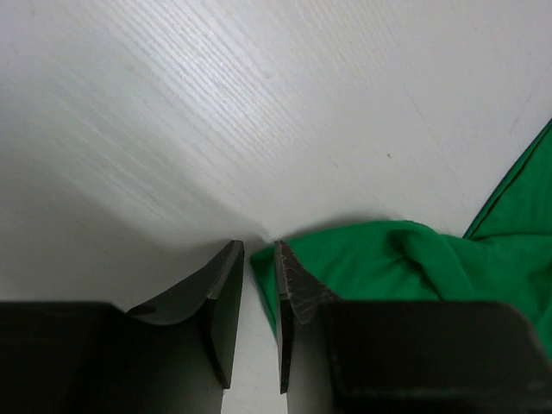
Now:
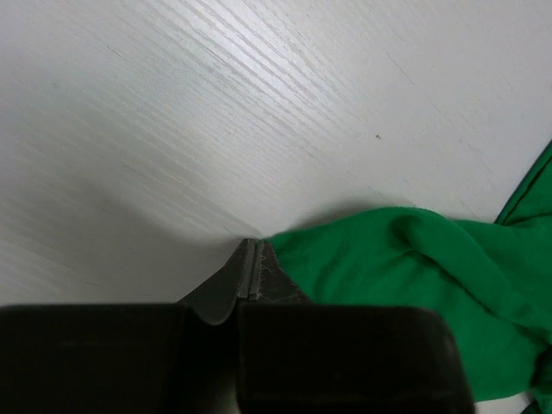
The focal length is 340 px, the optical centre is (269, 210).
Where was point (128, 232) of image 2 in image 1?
[167, 225]
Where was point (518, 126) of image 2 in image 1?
[486, 159]
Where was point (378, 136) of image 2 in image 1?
[389, 155]
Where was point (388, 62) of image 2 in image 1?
[403, 93]
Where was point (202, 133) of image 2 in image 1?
[249, 135]
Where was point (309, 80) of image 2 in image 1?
[342, 99]
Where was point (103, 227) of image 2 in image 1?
[144, 218]
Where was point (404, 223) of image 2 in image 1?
[403, 235]
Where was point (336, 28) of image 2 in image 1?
[369, 57]
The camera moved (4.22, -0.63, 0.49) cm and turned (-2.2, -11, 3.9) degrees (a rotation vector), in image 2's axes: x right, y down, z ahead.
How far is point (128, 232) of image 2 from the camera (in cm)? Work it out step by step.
Match in image 1: (167, 225)
Lens distortion: small
Without the rotation = (167, 225) rotated by (2.2, 11, -3.9) degrees = (236, 216)
Disparity in x = 236 - 128 = 108 px
Pixels from centre = 236 - 269 = -33 px
Depth = (focal length * move right - pixels from centre * move ahead) / disparity = (340 * 4.22 - (-33) * 0.49) / 108 = (1434.8 - (-16.17)) / 108 = 1450.97 / 108 = 13.4 cm
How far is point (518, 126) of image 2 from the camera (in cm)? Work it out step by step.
Match in image 1: (486, 159)
Lens distortion: small
Without the rotation = (486, 159) rotated by (2.2, 11, -3.9) degrees = (589, 116)
Disparity in x = 589 - 518 = 71 px
Pixels from centre = 589 - 269 = 320 px
Depth = (focal length * move right - pixels from centre * move ahead) / disparity = (340 * 4.22 - 320 * 0.49) / 71 = (1434.8 - 156.8) / 71 = 1278 / 71 = 18.0 cm
